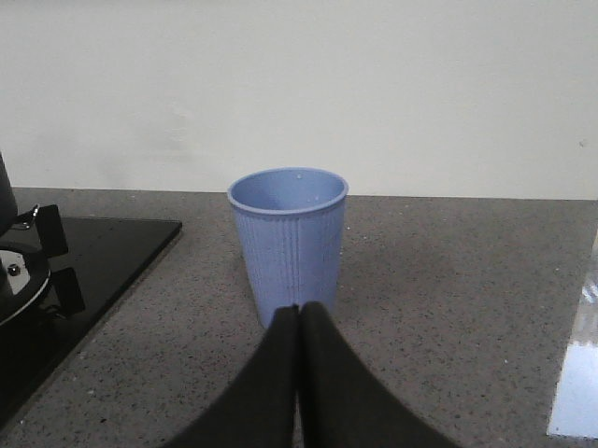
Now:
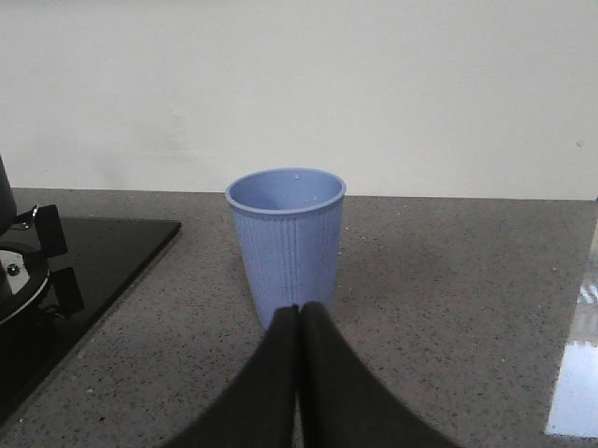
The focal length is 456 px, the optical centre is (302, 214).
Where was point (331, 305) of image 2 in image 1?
[333, 306]
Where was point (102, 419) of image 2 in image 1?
[103, 421]
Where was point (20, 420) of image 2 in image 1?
[20, 422]
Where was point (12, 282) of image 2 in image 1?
[13, 282]
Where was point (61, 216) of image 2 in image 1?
[62, 215]
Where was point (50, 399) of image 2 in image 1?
[51, 400]
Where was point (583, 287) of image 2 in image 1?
[585, 288]
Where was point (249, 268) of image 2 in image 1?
[250, 268]
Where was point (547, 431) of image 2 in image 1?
[550, 433]
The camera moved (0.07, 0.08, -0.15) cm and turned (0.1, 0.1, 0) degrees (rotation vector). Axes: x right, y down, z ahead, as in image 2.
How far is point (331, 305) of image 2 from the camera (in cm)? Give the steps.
Match in image 1: (333, 306)
Lens distortion: small
Without the rotation = (333, 306) rotated by (-0.1, -0.1, 0) degrees = (332, 307)
Disparity in y = 307 - 305 = 2 px, too small to triangulate
Depth by eye ≈ 34.5 cm
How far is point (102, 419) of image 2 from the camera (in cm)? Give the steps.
Match in image 1: (103, 421)
Lens distortion: small
Without the rotation = (103, 421) rotated by (-0.1, -0.1, 0) degrees = (102, 422)
Disparity in y = 422 - 419 = 3 px, too small to triangulate
Depth by eye ≈ 27.6 cm
